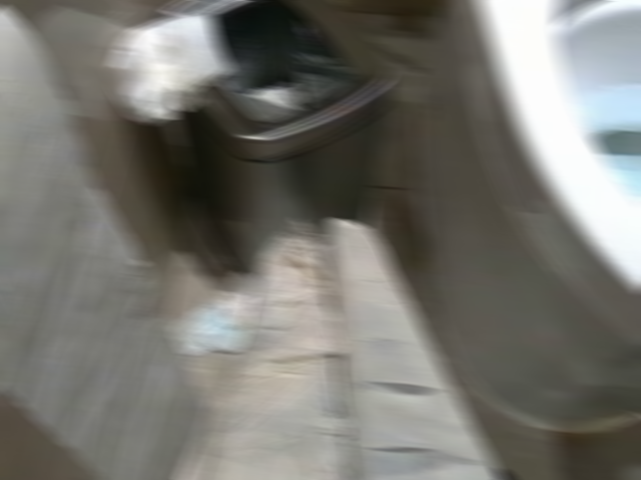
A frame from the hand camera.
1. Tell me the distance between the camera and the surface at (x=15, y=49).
The surface at (x=15, y=49) has a depth from the camera of 8.2in.
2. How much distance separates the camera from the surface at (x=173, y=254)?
The picture puts the surface at (x=173, y=254) at a depth of 34.1in.
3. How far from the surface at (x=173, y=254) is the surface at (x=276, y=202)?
The 3D distance between the surface at (x=276, y=202) and the surface at (x=173, y=254) comes to 9.2in.
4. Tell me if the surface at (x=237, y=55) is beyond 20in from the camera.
yes
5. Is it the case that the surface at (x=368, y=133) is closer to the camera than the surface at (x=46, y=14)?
no
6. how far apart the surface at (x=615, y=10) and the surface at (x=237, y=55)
The distance separating the surface at (x=615, y=10) and the surface at (x=237, y=55) is roughly 15.1in.
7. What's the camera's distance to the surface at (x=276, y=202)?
From the lens, the surface at (x=276, y=202) is about 27.5in away.
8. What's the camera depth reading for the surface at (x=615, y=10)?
The camera is separated from the surface at (x=615, y=10) by 24.0in.
